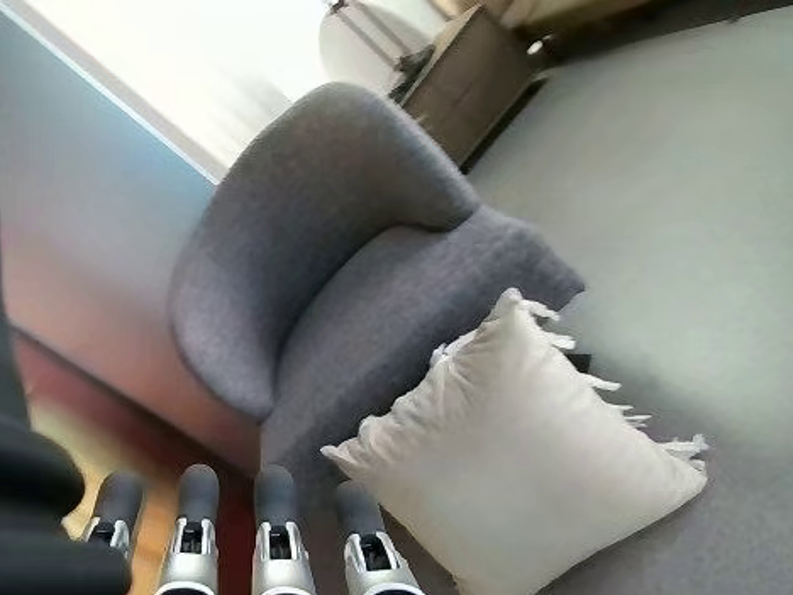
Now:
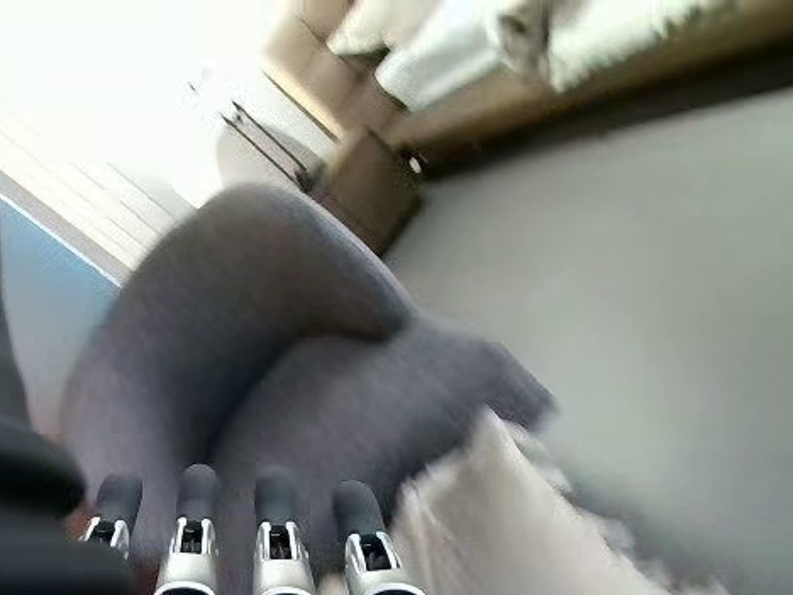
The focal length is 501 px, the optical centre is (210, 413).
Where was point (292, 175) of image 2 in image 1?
[395, 61]
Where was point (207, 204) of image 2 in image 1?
[299, 103]
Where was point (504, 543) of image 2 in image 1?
[502, 386]
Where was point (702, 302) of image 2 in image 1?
[763, 198]
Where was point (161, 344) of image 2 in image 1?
[253, 239]
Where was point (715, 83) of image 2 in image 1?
out of view
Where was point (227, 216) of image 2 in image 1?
[316, 116]
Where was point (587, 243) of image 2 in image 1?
[681, 136]
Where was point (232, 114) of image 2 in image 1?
out of view
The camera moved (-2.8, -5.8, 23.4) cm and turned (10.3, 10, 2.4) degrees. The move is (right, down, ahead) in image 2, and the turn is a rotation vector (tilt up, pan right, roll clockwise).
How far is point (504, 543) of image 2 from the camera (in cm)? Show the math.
Match in image 1: (502, 386)
Lens distortion: small
With the camera's turn undone = (502, 386) rotated by (-10.3, -10, -2.4) degrees = (396, 466)
Shift in x = 396 − 504 = -108 px
Pixels from centre = 396 − 210 = 186 px
Depth = (focal length × move right − pixels from centre × move ahead) / shift = (501 × (-2.8) − 186 × 23.4) / (-108) = (-1402.8 − 4352.4) / (-108) = -5755.2 / (-108) = 53.3 cm
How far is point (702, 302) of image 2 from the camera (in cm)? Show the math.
Match in image 1: (763, 198)
Lens distortion: too large to triangulate
Estimated depth ≈ 82.2 cm
